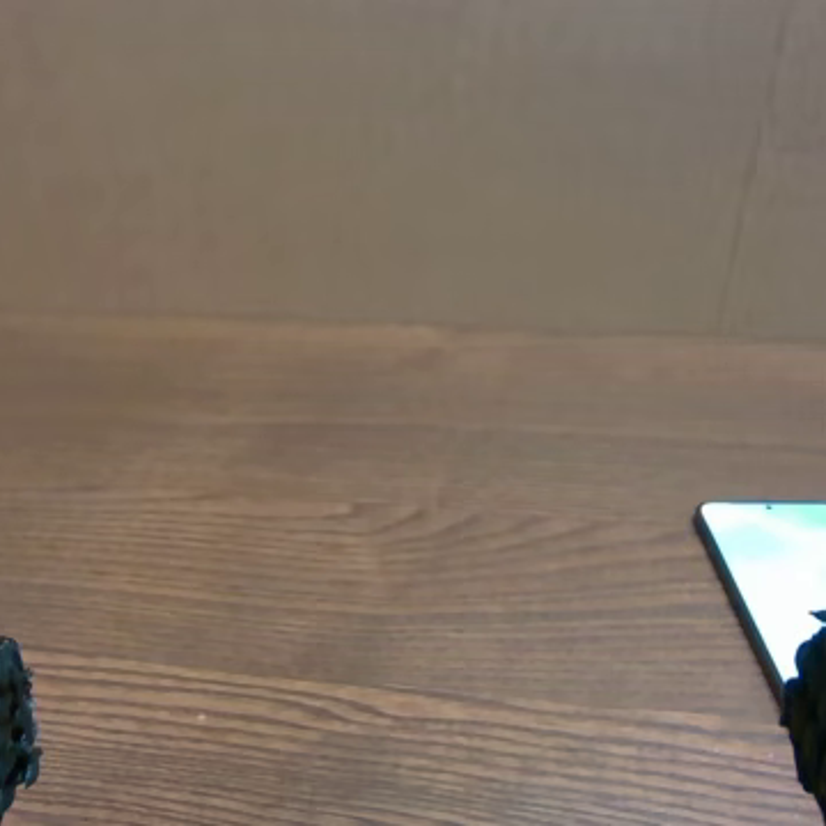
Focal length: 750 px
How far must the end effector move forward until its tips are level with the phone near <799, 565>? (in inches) 8 inches
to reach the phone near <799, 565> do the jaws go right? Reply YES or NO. YES
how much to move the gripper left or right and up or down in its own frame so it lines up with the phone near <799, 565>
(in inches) 8 inches to the right, 6 inches down
